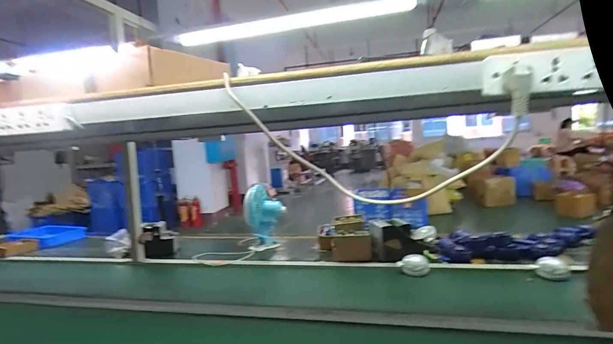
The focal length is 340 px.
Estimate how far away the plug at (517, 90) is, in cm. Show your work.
Edge pixels: (520, 64), (512, 115)
Actual size ≈ 6.7 cm
Apparent size = sqrt((520 - 512)^2 + (115 - 64)^2) = 52 px
Depth = focal length * actual size / apparent size = 340 * 6.7 / 52 = 43.8 cm
